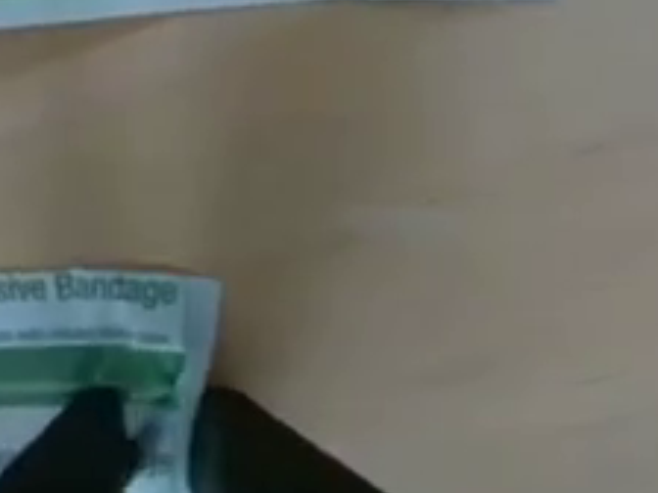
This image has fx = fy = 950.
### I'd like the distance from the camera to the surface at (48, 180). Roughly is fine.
Approximately 0.09 meters.

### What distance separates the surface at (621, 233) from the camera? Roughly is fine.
Approximately 0.10 meters.

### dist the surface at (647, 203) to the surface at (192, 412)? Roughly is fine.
Approximately 0.05 meters.

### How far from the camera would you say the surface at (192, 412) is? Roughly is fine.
Approximately 0.10 meters.

